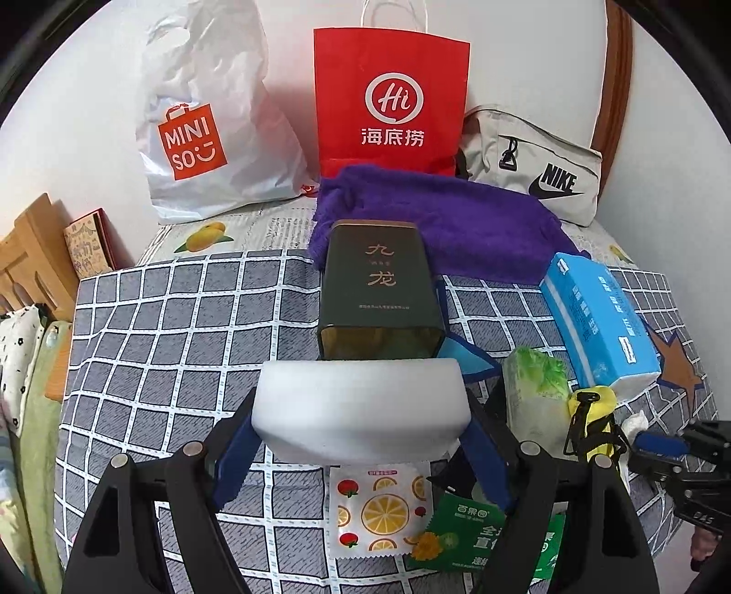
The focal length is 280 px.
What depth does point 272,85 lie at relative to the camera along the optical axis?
35.2 cm

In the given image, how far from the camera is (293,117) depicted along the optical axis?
15.85 inches

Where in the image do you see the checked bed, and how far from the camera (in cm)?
(151, 320), 22.9 cm

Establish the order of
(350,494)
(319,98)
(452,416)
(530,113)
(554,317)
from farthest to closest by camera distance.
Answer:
(530,113), (319,98), (554,317), (350,494), (452,416)

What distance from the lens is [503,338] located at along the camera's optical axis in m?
0.23

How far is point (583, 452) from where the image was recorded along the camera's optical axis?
11.8cm

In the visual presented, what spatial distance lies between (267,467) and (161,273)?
0.770ft

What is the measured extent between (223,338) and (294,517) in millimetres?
156

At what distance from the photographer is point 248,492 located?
143mm

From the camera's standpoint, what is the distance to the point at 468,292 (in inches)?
10.56

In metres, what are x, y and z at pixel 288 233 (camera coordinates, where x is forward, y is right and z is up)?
(0.335, -0.091, 0.106)

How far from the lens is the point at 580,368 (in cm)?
20.1

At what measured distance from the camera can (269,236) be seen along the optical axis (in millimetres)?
329

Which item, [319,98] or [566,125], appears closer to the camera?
[319,98]

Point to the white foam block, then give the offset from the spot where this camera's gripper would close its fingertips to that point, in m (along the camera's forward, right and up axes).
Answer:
(360, 406), offset (-0.038, 0.000, 0.005)

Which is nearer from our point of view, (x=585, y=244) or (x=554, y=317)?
(x=554, y=317)

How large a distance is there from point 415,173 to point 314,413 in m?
0.41

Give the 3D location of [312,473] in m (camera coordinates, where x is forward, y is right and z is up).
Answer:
(0.155, -0.030, -0.098)

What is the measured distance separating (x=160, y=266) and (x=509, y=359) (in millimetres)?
348
